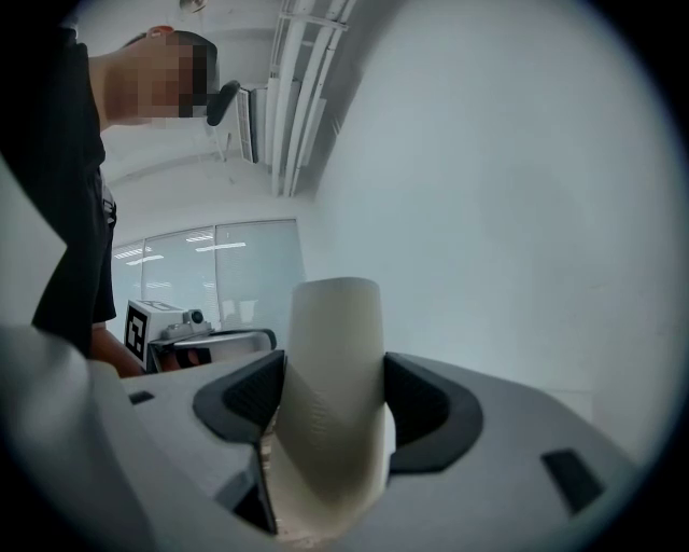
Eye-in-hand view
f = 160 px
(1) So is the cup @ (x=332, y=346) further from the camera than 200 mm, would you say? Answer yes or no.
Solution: No.
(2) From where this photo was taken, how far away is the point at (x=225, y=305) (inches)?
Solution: The z-distance from the camera to the point at (x=225, y=305) is 67.9 in.
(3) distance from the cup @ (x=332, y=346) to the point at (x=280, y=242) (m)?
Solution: The 3D distance between the cup @ (x=332, y=346) and the point at (x=280, y=242) comes to 2.180 m.
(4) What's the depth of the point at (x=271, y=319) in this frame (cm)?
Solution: The depth of the point at (x=271, y=319) is 187.8 cm.
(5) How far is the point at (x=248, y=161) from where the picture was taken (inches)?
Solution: The point at (x=248, y=161) appears at a camera distance of 62.2 in.
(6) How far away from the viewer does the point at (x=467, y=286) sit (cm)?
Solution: In camera coordinates, the point at (x=467, y=286) has a depth of 53.7 cm.
